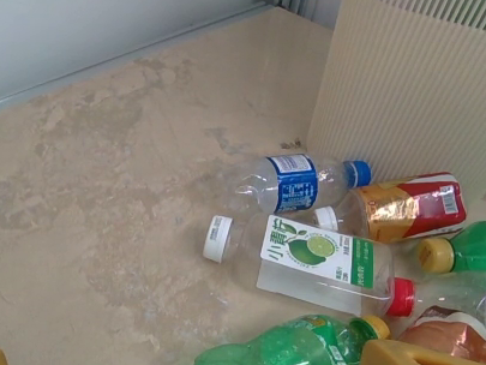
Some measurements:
To grab the ribbed beige bin at pixel column 445, row 64, should the gripper move toward the right or left side of the image? right
When adding a border on one side to centre the ribbed beige bin at pixel column 445, row 64, which side is left without a border, right or left? left
